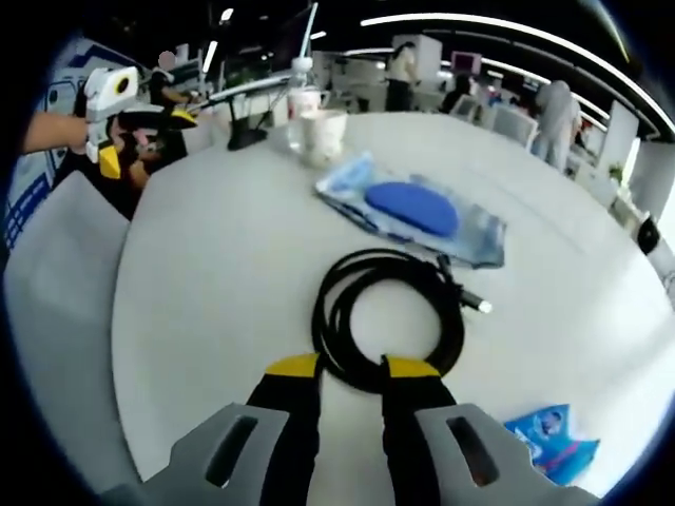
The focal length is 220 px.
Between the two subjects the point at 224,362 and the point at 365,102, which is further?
the point at 365,102

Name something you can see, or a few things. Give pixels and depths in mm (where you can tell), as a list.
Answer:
- coiled black cable (390,316)
- water bottle (300,95)
- paper cup (320,135): 267 mm
- white table (210,264): 183 mm
- small blue packet (553,440)

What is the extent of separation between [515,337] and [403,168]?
285 mm

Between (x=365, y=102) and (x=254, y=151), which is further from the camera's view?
(x=365, y=102)

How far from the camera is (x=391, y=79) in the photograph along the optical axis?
8.308 ft

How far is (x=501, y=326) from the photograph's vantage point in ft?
0.47

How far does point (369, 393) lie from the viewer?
0.379 feet

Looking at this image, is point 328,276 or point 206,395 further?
point 328,276

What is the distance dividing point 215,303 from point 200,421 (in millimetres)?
95

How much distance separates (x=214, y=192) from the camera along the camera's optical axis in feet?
0.91

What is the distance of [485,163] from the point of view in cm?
38.8

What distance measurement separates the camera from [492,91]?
253.5 centimetres

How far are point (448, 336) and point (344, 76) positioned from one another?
203.98 inches

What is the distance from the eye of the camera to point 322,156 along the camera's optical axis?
0.972 feet

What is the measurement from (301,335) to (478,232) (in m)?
0.19

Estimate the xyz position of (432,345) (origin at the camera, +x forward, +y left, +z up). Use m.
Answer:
(0.137, -0.058, -0.060)

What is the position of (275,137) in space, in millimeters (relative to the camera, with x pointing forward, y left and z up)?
(451, 169, 279)

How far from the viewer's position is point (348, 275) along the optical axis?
0.576ft
